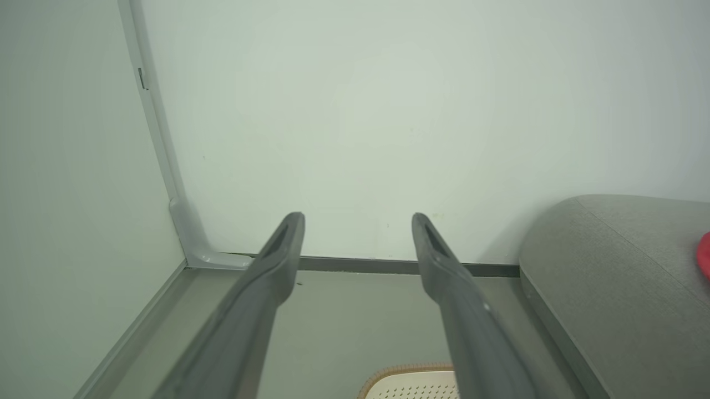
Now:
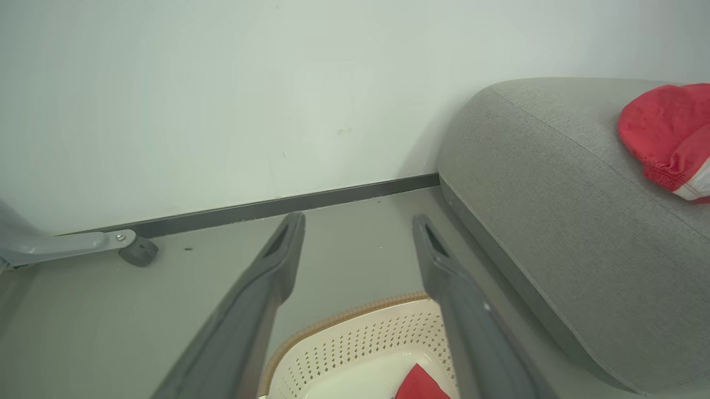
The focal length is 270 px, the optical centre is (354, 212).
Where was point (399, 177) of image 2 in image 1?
[481, 262]
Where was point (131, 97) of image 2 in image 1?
[301, 173]
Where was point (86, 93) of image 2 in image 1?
[277, 167]
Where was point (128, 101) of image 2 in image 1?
[299, 175]
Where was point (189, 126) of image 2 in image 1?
[330, 196]
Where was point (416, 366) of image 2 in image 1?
out of view
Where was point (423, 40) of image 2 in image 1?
[516, 157]
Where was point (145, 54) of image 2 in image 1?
[320, 149]
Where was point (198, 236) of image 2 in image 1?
[307, 276]
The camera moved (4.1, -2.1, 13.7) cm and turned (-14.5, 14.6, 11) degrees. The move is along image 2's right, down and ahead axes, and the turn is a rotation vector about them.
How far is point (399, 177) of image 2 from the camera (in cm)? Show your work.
Same point in image 1: (481, 262)
Lens distortion: small
Corrected for the turn = (481, 262) rotated by (14.5, -14.6, -11) degrees = (404, 175)
Shift in x = 404 - 399 = 5 px, too small to triangulate
Depth: about 72.0 cm
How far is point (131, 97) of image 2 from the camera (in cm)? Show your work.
Same point in image 1: (301, 173)
Lens distortion: too large to triangulate
Depth: about 39.6 cm
